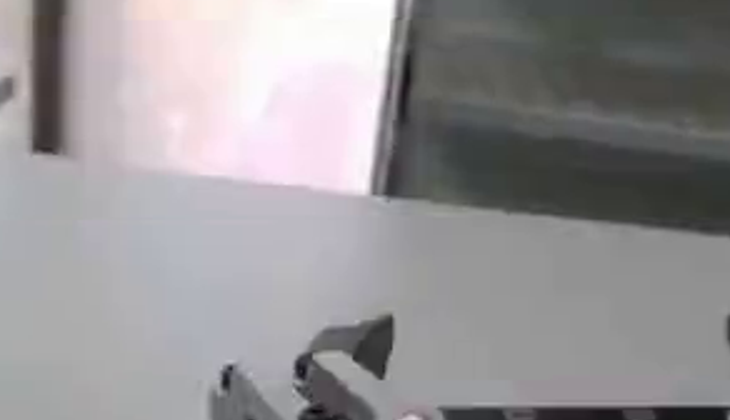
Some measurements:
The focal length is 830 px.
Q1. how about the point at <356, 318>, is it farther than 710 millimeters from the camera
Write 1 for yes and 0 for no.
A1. 0

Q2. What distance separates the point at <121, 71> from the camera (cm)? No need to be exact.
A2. It's about 181 centimeters away.

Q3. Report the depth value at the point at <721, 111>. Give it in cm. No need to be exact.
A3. Roughly 127 centimeters.

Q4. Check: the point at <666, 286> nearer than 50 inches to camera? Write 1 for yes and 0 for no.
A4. 1

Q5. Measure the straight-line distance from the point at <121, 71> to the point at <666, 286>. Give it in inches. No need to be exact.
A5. Roughly 59 inches in a straight line.

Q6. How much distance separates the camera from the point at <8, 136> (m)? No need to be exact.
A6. It's 1.91 meters away.

